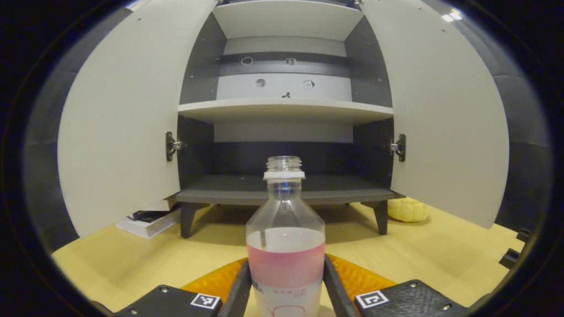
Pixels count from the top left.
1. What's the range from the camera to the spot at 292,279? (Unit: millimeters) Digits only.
98
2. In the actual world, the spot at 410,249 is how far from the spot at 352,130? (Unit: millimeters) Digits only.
454
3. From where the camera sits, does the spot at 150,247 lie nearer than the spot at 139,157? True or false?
false
